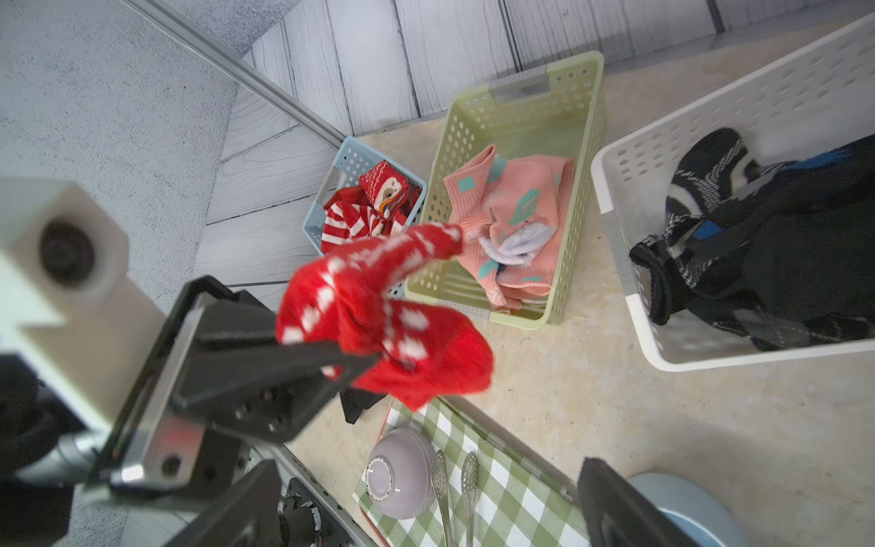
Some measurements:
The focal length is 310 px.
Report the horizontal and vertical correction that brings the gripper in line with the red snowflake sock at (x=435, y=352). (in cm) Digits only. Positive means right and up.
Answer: +0.1, +0.7
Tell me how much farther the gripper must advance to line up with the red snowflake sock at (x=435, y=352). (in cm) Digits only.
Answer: 4.5
